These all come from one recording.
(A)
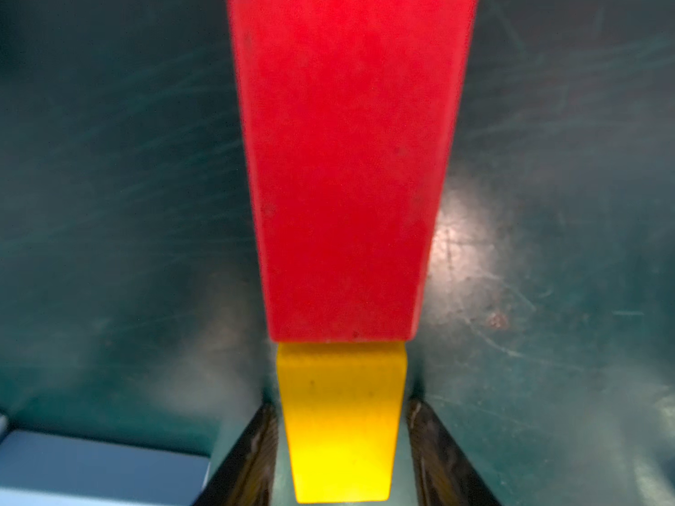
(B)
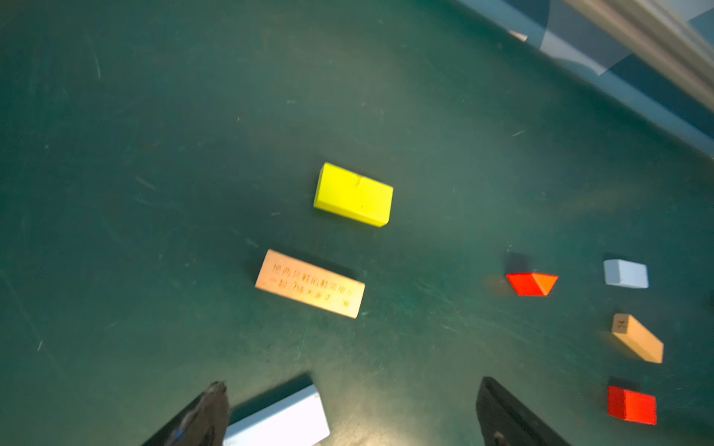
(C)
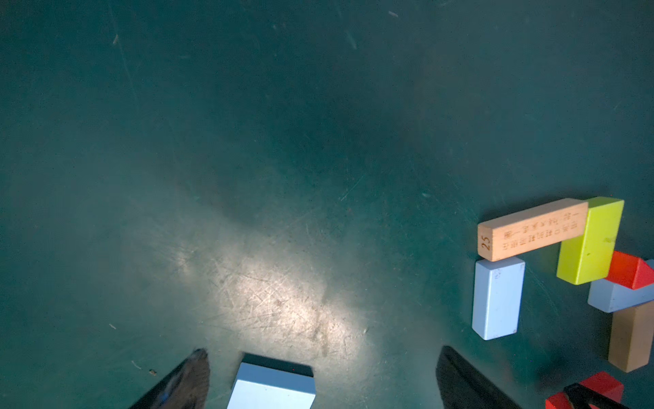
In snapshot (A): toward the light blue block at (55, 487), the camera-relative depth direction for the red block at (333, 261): farther
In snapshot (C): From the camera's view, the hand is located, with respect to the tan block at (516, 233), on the left.
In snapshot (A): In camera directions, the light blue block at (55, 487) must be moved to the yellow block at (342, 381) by 78 millimetres right, 34 millimetres up and 18 millimetres back.
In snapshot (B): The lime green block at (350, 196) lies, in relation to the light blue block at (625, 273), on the left side of it in the image.
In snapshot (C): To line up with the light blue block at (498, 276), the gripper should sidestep right.
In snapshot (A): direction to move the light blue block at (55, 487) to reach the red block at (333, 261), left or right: right
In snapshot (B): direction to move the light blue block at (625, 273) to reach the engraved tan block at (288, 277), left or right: left
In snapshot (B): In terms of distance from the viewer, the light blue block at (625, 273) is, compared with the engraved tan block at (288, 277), farther.
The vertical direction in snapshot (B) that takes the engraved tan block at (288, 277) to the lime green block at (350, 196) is up.
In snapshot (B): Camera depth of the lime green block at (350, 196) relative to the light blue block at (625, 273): closer.
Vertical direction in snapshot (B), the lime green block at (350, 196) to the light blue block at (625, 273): down.
